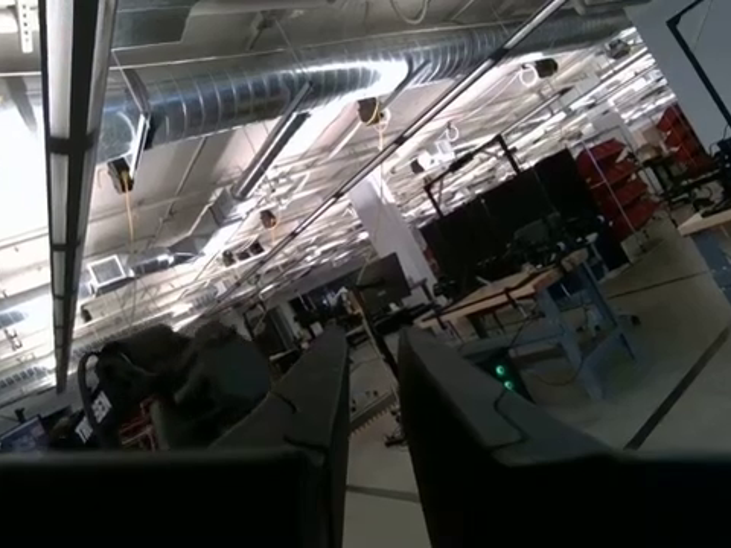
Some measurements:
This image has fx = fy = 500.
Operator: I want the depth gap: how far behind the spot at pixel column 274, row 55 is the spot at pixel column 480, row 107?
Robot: 2.18m
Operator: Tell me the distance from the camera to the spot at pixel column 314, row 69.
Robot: 3.14m
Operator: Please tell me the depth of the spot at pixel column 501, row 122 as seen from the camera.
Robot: 5.20m
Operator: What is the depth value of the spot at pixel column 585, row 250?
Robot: 3.62m
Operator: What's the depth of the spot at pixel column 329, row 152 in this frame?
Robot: 5.09m
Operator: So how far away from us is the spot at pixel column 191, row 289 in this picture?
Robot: 5.03m
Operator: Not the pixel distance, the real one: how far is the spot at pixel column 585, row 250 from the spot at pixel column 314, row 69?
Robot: 2.25m
